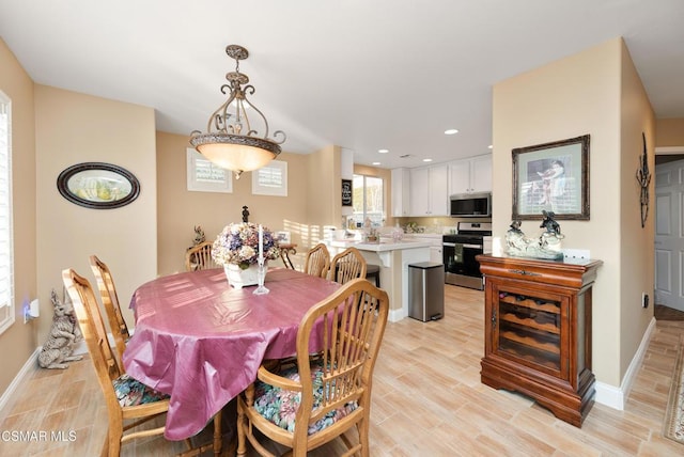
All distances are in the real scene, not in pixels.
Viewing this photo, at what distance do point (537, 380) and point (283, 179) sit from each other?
4259 mm

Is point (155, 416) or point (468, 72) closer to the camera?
point (155, 416)

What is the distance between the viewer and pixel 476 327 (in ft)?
11.3

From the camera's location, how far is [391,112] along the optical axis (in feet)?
10.8

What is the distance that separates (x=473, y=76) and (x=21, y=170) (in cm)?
375

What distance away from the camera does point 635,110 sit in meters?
2.31

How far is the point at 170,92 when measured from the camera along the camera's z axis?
2762 mm

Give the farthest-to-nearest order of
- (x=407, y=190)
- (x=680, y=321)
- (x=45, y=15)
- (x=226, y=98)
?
(x=407, y=190), (x=680, y=321), (x=226, y=98), (x=45, y=15)

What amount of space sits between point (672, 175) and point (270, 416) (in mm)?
5713

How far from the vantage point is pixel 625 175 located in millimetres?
2068

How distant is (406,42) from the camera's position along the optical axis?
201 cm

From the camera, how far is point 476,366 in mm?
2516

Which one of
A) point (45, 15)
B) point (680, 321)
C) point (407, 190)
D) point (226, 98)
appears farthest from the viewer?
point (407, 190)

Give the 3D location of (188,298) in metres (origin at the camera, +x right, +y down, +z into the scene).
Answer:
(-0.94, 0.43, 1.80)

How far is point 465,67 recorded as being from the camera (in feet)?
7.66

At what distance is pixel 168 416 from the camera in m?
1.20

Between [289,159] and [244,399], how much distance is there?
13.9 ft

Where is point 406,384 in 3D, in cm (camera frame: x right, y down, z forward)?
(50, 120, 225)

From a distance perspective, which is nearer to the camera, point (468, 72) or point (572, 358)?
point (572, 358)

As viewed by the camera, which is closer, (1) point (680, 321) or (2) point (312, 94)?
(2) point (312, 94)

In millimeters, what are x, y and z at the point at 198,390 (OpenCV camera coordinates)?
(-600, 676, 1226)

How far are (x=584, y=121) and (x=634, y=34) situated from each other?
1.87ft

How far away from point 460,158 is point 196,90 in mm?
4732
